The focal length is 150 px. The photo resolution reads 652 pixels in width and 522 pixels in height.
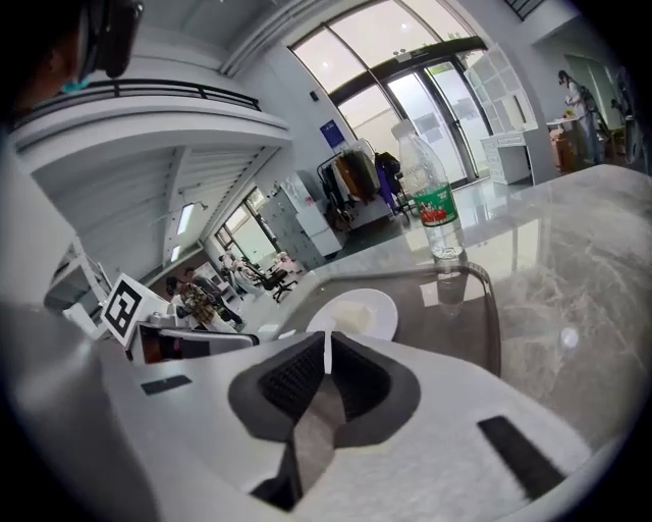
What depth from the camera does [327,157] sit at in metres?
2.561

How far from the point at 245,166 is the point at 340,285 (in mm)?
3876

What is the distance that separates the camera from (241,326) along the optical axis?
283.9cm

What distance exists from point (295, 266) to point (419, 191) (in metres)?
3.459

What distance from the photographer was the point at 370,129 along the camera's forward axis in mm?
2384

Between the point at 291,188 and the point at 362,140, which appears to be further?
the point at 291,188

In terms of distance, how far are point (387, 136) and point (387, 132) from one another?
80 mm

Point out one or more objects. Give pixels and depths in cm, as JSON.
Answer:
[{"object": "plate", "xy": [357, 311], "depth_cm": 24.8}, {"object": "bottle", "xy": [433, 209], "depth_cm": 20.6}]

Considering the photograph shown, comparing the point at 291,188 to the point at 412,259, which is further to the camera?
the point at 291,188

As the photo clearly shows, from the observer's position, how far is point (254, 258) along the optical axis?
14.959 ft

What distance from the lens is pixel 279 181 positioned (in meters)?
3.078

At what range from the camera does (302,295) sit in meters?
0.427

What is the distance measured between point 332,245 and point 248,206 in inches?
114.29

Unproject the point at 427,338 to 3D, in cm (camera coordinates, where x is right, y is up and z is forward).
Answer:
(11.8, -10.0, 15.0)

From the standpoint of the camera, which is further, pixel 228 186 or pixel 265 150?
pixel 228 186

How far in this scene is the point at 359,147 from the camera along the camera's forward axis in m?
2.167

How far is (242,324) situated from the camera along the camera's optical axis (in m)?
2.896

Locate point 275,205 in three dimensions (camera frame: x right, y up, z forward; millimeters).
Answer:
(-1079, 1014, 2970)
